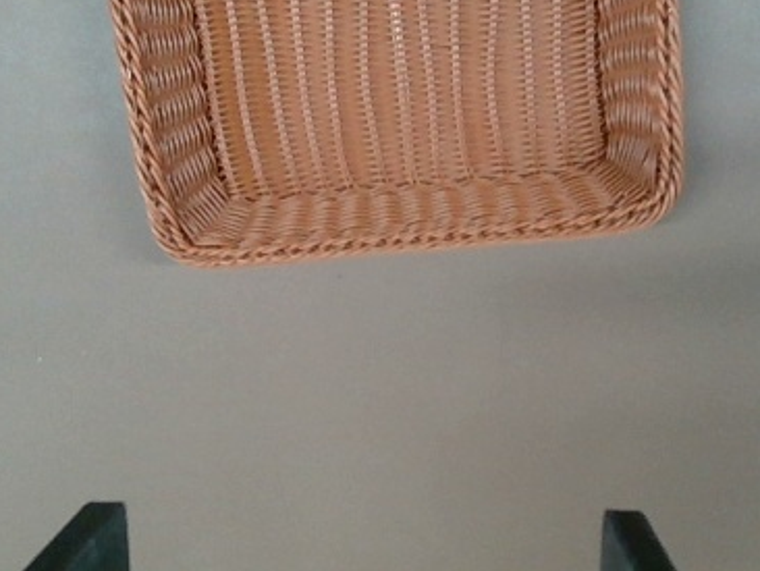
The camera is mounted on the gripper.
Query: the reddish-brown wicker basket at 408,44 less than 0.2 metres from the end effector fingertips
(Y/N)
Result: N
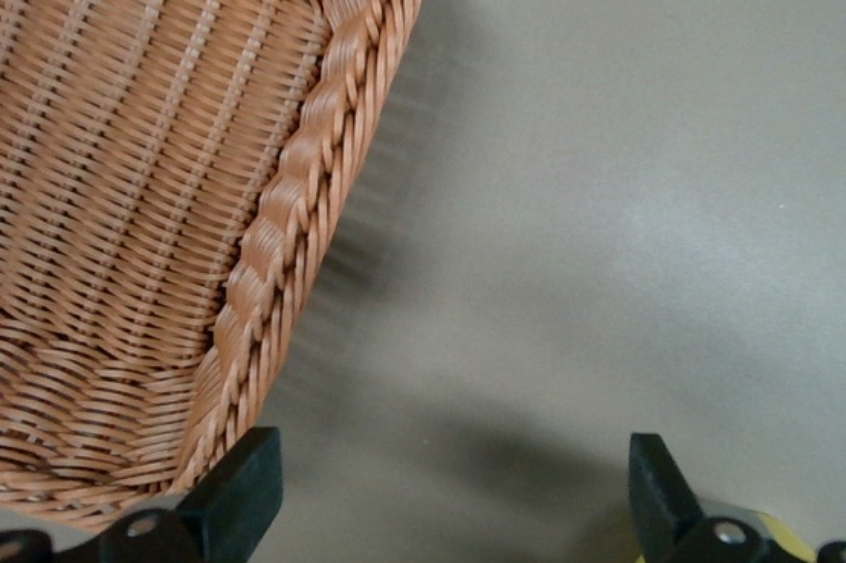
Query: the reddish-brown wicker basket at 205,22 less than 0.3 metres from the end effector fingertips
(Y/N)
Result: Y
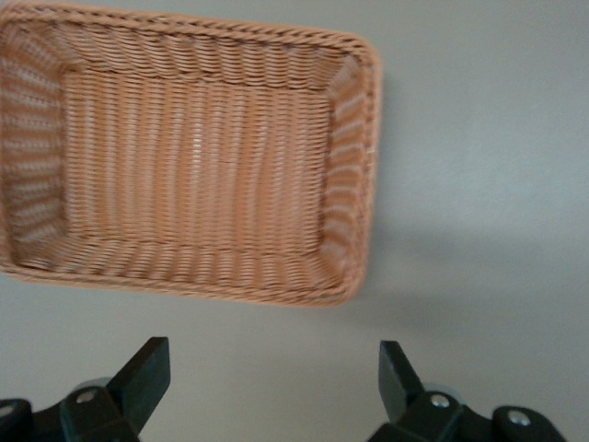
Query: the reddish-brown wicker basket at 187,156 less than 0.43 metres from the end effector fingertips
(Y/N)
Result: Y
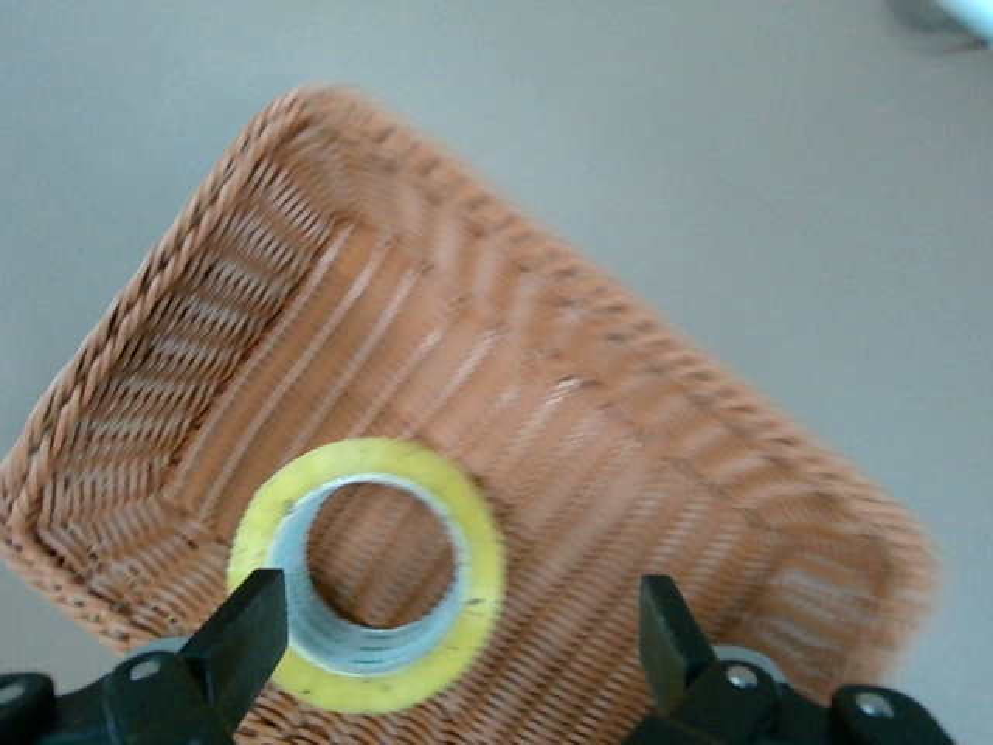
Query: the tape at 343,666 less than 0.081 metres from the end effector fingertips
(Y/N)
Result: N
